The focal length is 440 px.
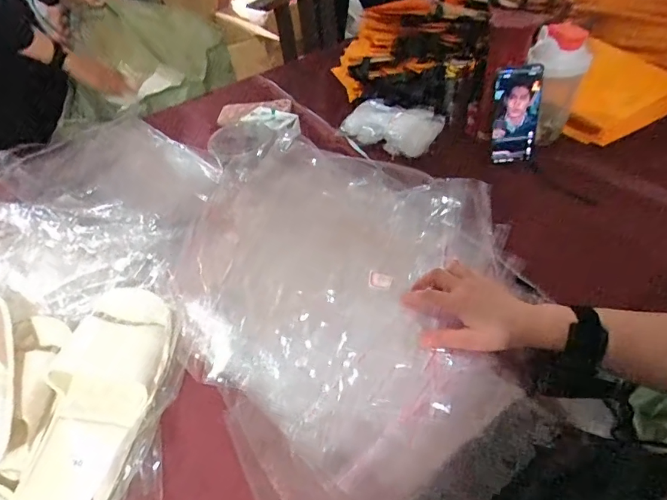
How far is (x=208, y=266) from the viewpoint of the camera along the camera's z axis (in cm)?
61.9

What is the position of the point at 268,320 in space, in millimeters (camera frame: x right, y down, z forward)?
(-85, 93, 584)

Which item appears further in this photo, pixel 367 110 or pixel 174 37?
pixel 174 37

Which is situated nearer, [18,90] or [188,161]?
[188,161]

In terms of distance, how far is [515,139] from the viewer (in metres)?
0.785

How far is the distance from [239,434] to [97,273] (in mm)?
303

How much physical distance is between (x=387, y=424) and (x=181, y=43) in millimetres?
1392

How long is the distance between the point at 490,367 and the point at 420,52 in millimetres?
702

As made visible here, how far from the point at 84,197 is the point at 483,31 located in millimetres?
797

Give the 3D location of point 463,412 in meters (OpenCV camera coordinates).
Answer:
(0.141, 0.175, 0.480)

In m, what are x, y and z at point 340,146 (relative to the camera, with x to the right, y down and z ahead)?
(0.014, -0.215, 0.928)

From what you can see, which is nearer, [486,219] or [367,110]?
[486,219]

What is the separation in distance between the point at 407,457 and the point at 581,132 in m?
0.696

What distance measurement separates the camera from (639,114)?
0.848 meters

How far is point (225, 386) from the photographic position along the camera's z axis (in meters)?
0.524

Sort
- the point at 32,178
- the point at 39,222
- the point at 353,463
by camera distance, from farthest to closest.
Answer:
the point at 32,178, the point at 39,222, the point at 353,463

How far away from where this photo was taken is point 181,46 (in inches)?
56.45

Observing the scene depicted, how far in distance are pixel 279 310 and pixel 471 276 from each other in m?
0.252

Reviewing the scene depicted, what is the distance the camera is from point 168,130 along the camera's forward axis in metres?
1.118

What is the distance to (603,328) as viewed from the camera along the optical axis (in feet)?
1.532

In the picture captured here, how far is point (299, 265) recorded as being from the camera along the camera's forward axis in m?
0.638

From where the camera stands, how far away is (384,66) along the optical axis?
3.183 ft

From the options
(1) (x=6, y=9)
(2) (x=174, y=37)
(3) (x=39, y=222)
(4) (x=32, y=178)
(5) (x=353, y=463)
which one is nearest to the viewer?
(5) (x=353, y=463)
